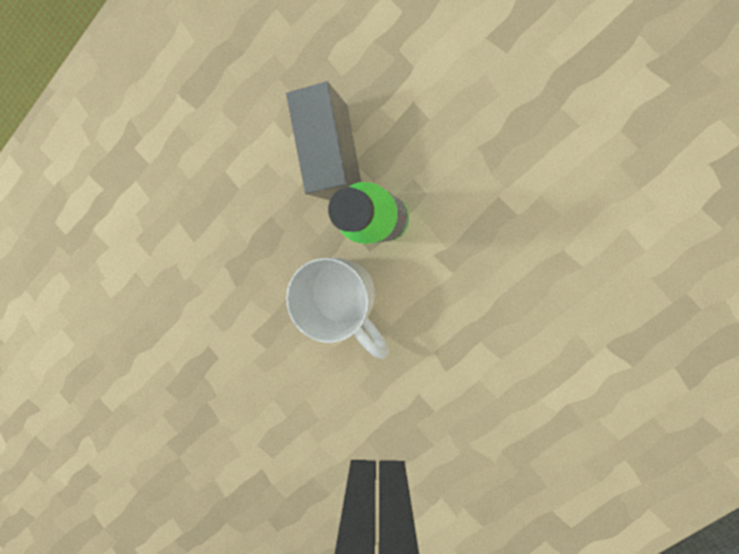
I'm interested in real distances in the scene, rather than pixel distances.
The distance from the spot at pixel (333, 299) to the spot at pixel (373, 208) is 0.18 m.
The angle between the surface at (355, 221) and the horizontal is 0 degrees.
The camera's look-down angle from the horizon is 77 degrees.
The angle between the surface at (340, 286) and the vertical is 90 degrees.
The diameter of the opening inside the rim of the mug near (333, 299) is 0.08 m.
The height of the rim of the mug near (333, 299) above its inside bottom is 0.06 m.
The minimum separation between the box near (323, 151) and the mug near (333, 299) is 0.06 m.
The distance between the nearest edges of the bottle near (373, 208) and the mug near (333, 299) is 0.03 m.
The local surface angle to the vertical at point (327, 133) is 90 degrees.
